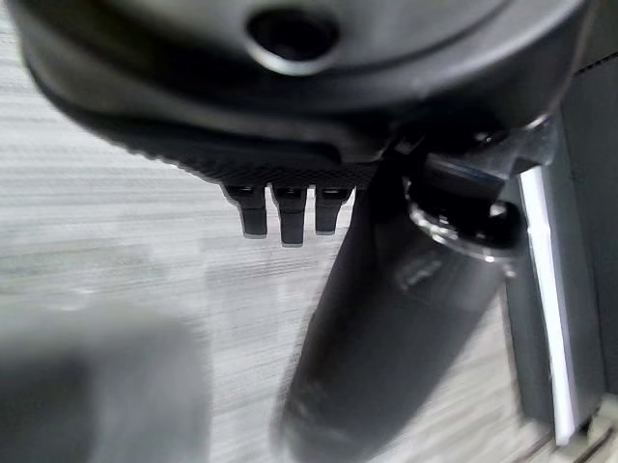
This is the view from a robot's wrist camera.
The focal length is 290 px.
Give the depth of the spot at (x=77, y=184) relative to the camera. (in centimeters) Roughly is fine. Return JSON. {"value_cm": 49}
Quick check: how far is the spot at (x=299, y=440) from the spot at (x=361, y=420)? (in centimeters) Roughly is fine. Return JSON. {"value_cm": 2}
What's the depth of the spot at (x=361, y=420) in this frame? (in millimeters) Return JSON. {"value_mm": 69}
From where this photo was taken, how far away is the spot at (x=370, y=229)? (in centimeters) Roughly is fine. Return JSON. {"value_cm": 6}
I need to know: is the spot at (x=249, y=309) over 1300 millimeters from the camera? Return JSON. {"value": false}
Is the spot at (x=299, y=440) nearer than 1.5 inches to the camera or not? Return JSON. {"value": false}
